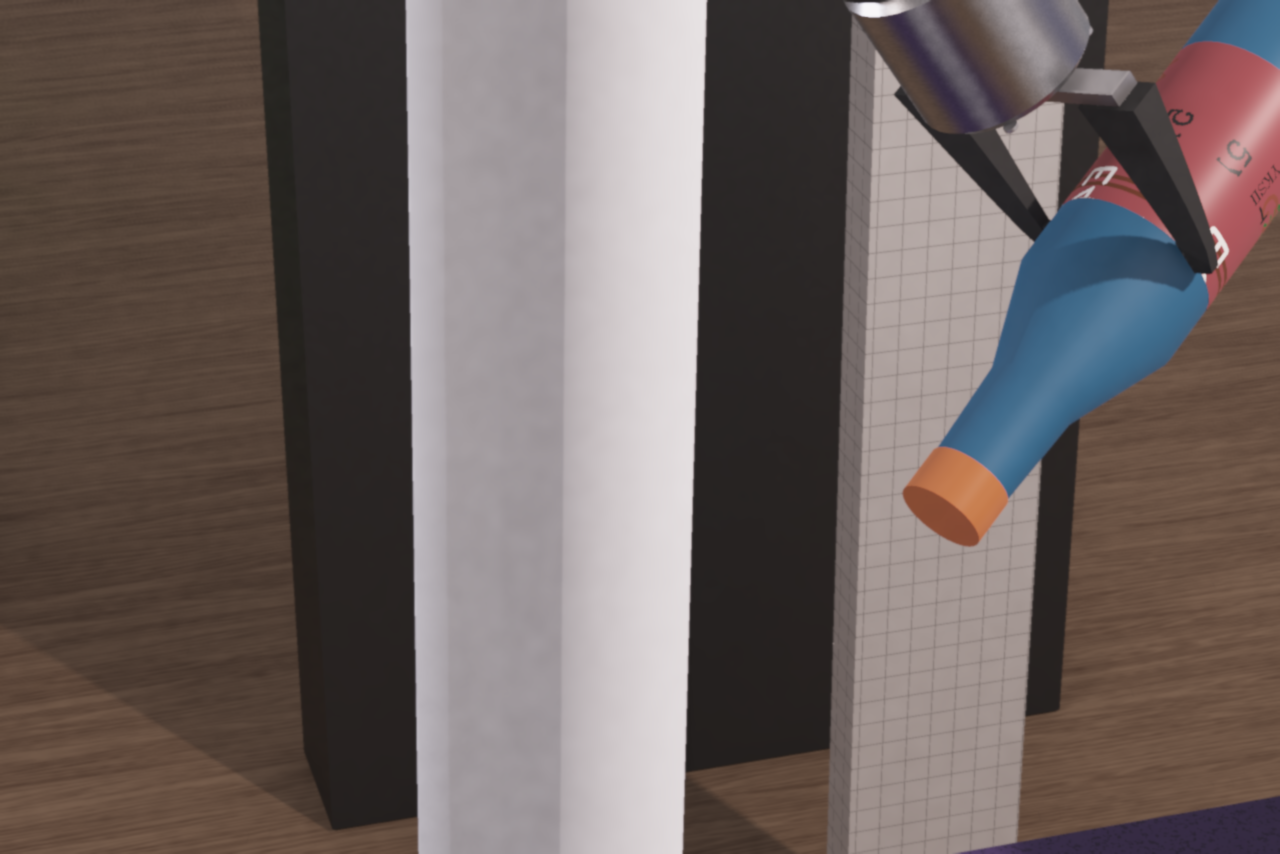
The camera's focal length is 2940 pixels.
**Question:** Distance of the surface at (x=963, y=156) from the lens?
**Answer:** 1.00 m

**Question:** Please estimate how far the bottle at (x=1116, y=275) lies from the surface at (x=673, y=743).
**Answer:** 0.29 m

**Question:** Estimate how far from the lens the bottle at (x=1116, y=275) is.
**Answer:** 0.96 m

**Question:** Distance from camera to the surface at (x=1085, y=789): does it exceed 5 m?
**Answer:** No

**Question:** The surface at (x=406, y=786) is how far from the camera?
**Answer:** 2.62 m

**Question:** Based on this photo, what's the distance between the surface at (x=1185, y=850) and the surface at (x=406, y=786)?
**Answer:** 1.50 m

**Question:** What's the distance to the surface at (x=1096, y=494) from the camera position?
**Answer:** 3.20 m

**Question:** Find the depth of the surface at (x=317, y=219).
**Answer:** 2.36 m

